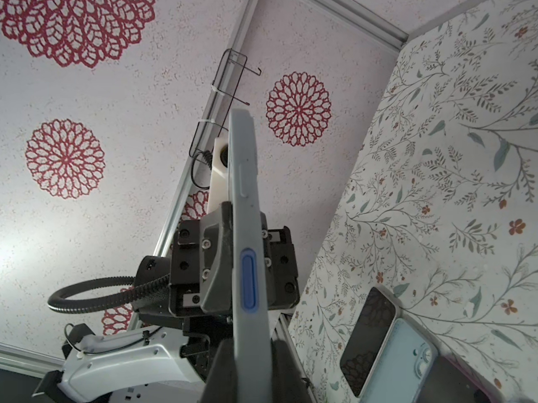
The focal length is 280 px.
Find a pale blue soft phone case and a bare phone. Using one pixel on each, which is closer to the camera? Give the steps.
Pale blue soft phone case: at (403, 364), depth ≈ 37.0 cm
Bare phone: at (377, 313), depth ≈ 43.3 cm
Compare the depths: 37.0 < 43.3
Closer to the camera: pale blue soft phone case
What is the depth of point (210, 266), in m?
0.19
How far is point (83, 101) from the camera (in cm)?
63.4
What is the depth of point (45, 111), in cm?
62.6
